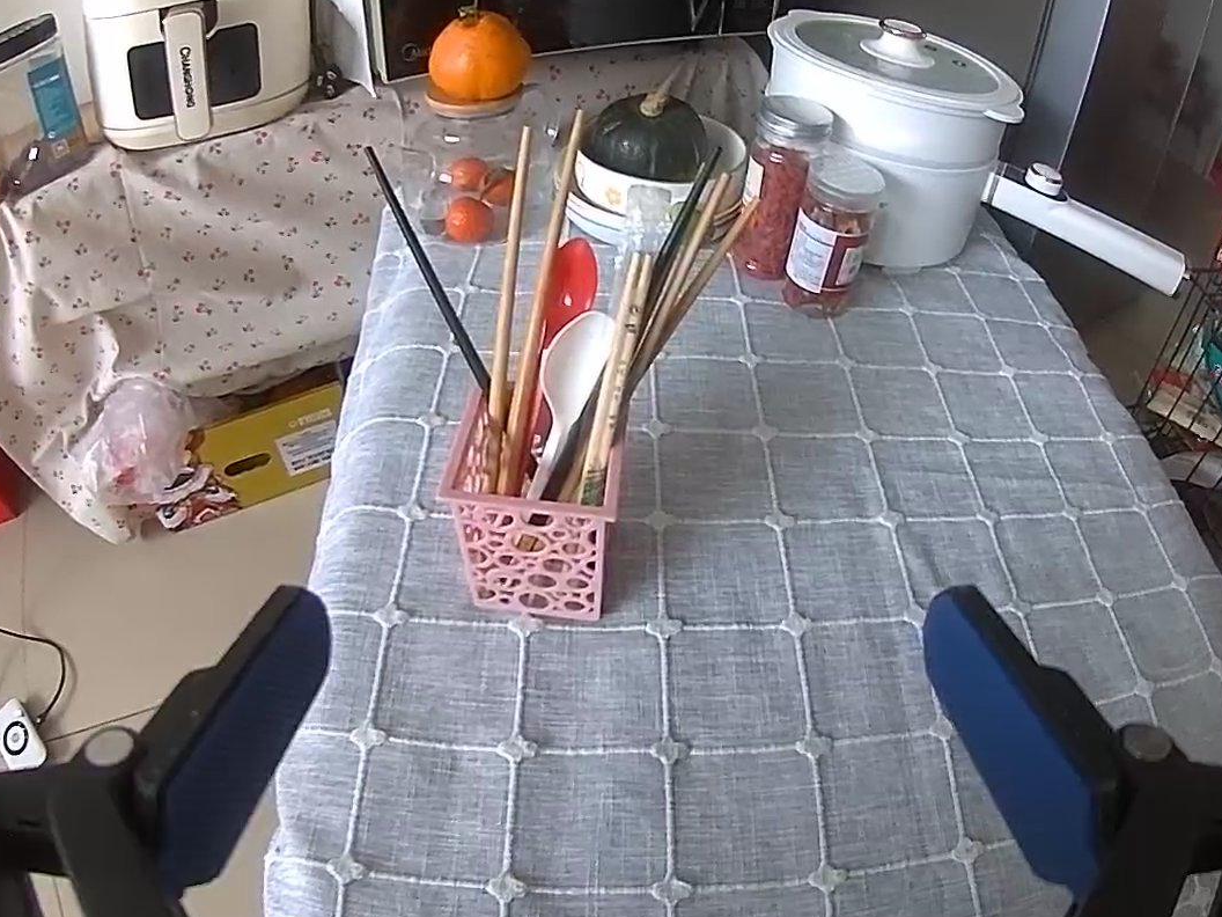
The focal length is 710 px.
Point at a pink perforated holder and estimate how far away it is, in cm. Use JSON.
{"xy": [529, 555], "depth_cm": 32.2}
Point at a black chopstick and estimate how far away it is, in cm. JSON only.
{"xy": [458, 336], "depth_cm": 33.0}
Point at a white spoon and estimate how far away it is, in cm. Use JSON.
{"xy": [574, 361], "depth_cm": 32.0}
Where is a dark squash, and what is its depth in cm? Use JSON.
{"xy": [652, 137], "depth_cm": 55.7}
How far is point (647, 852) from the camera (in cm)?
26.8
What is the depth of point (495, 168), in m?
0.611
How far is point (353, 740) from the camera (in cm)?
29.6
